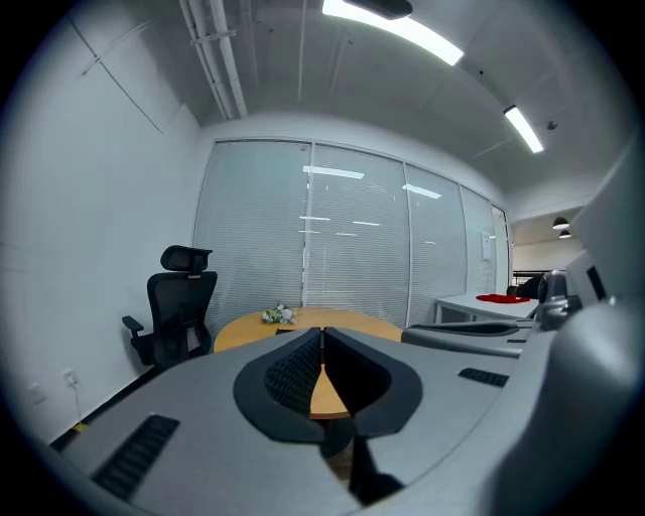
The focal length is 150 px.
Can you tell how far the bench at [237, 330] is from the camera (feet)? ~2.2 feet
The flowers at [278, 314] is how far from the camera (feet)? ~2.7 feet
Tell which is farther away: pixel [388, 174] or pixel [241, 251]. pixel [388, 174]
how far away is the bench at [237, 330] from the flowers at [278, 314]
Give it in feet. ~0.8 feet
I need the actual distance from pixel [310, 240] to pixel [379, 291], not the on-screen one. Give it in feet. ~2.6 feet
